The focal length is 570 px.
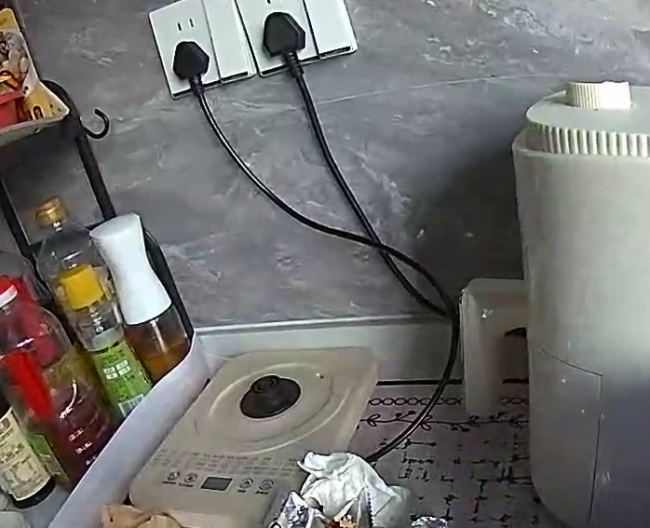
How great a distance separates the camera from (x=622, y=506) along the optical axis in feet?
0.90

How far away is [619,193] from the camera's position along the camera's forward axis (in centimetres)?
22.1

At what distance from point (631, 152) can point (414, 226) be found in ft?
0.96

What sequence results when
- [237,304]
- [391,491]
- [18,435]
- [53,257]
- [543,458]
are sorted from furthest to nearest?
[237,304] > [53,257] > [18,435] > [391,491] > [543,458]

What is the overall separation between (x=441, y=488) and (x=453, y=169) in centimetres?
25.6

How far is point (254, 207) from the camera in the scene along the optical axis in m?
0.54

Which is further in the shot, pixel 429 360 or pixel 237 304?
pixel 237 304

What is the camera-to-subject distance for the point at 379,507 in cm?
35.9

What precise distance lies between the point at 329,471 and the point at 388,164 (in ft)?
0.86

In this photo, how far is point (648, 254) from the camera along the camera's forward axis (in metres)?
0.22

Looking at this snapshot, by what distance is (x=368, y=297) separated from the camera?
545 mm

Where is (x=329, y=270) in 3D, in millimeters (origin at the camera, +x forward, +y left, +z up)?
(546, -4, -6)

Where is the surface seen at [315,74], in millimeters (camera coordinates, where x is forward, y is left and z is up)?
(470, 8, 163)

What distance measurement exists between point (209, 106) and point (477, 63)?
0.24m

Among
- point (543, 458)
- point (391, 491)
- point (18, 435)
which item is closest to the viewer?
point (543, 458)

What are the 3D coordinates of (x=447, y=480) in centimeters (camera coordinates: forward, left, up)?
(39.4, -9.2, -15.8)

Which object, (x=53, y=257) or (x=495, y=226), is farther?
(x=53, y=257)

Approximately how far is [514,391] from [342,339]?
0.17m

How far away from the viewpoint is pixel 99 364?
1.697 feet

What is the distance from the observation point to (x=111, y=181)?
58.0cm

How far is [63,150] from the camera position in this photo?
0.57 metres

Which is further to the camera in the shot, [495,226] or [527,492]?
[495,226]

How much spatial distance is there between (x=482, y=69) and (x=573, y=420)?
279mm
